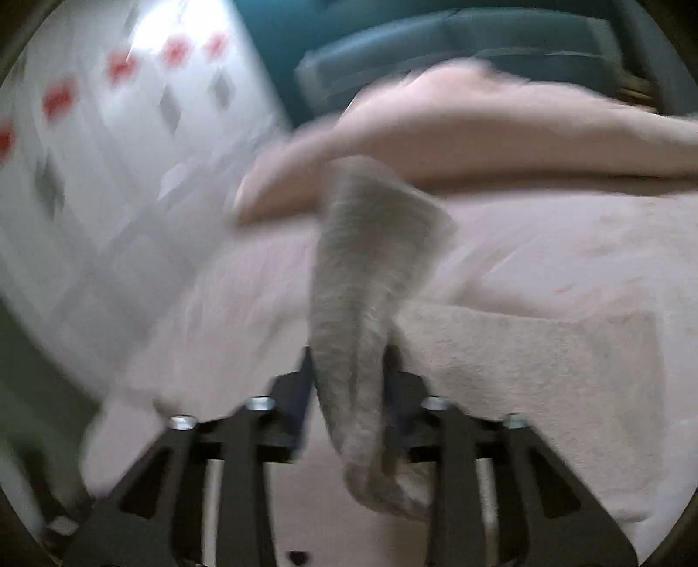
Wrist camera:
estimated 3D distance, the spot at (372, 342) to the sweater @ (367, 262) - 3.5 cm
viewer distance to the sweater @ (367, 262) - 12.0 cm
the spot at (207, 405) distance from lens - 29.6 cm
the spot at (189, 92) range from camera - 105.9 cm
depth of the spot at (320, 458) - 20.7 cm
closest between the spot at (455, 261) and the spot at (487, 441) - The spot at (487, 441)
